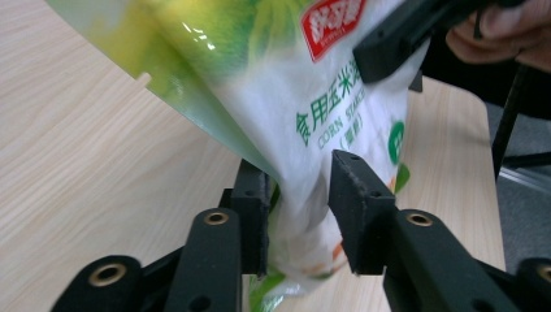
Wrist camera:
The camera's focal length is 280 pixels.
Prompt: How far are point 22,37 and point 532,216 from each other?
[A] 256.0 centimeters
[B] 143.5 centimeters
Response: [B] 143.5 centimeters

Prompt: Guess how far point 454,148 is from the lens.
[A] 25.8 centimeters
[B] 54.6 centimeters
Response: [A] 25.8 centimeters

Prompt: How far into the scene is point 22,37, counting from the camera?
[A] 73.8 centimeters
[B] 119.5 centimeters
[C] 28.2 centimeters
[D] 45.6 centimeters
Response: [C] 28.2 centimeters

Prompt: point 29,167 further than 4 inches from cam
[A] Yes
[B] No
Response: [A] Yes

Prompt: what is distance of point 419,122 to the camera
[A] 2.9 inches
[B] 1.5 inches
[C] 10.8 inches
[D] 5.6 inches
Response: [C] 10.8 inches

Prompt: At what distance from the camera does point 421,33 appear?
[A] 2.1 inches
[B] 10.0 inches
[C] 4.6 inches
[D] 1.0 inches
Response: [C] 4.6 inches

